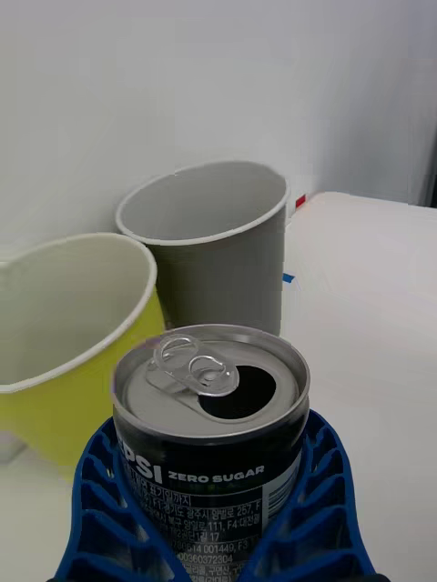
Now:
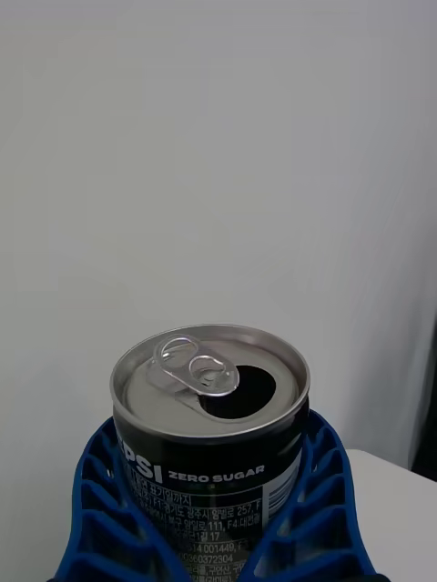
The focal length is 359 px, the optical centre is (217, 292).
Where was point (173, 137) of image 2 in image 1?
out of view
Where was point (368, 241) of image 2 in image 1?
out of view
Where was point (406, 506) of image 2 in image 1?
[358, 212]
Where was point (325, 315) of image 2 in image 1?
[289, 53]
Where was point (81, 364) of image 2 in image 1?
[109, 38]
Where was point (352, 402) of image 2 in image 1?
[325, 147]
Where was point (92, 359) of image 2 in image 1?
[115, 37]
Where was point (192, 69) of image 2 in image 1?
out of view
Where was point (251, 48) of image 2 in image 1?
out of view
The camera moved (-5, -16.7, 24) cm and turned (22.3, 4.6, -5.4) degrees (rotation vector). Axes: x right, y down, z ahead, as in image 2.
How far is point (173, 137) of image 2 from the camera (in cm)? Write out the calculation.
Match in image 1: out of view, so can't triangulate
Depth by eye ~ 24.1 cm
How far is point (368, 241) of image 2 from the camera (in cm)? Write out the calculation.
Match in image 1: out of view, so can't triangulate
Depth by eye ~ 54.4 cm
